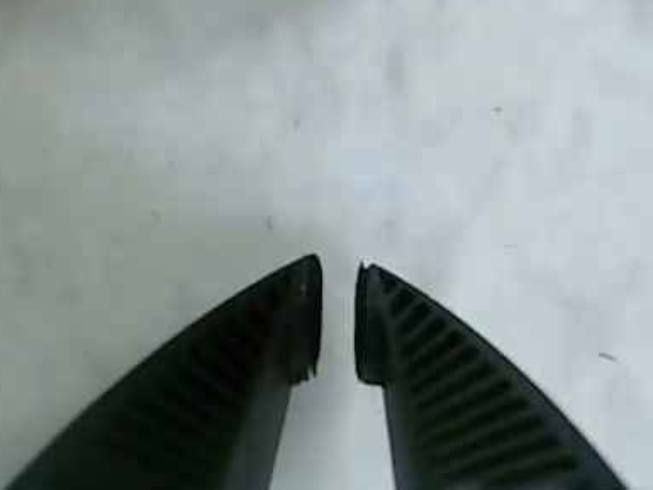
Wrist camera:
From where the picture was taken, pixel 436,434 is about 9.8 cm away.
From where the picture was taken, pixel 513,22 is about 15.2 cm away.
From where the picture was taken, pixel 599,277 is about 15.0 cm away.
From where the picture was taken, pixel 204,361 is about 11.2 cm away.
From where the picture was taken, pixel 574,341 is about 15.0 cm away.
From where the picture was taken, pixel 377,65 is about 15.2 cm away.
The real-world distance between pixel 584,412 and pixel 436,434 is approximately 6.5 cm.
